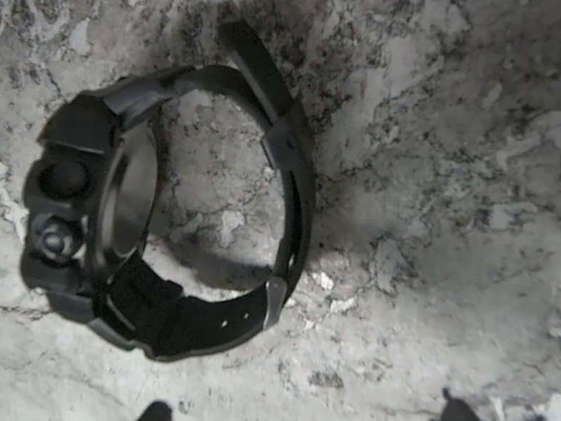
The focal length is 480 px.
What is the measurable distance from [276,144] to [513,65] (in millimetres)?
59

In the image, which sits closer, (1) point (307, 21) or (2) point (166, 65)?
(1) point (307, 21)

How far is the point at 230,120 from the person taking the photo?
0.143m

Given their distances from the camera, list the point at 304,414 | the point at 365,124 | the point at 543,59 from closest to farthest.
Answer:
the point at 543,59 → the point at 365,124 → the point at 304,414

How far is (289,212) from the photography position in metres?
0.118

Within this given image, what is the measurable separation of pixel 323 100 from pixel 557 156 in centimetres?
6.0

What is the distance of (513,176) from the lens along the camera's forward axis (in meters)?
0.117

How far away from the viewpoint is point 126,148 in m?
0.120

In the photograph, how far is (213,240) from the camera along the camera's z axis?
0.157 meters

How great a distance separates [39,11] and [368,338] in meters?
0.145

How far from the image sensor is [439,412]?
0.140 metres

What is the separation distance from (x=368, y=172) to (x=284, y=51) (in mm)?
39

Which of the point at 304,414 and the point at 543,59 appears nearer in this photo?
the point at 543,59

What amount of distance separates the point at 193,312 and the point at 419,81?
0.088 meters

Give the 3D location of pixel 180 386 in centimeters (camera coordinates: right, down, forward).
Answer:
(-3.4, 5.6, 17.7)

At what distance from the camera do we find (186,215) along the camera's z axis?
15.8 centimetres

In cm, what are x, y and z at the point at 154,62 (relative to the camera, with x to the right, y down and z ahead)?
(-3.9, -4.3, 14.8)

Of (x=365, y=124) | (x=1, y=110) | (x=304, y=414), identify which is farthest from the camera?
(x=1, y=110)

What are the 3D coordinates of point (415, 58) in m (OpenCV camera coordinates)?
(0.035, -0.037, 0.118)

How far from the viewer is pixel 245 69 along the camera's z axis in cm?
10.9

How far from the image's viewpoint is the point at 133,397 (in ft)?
0.616
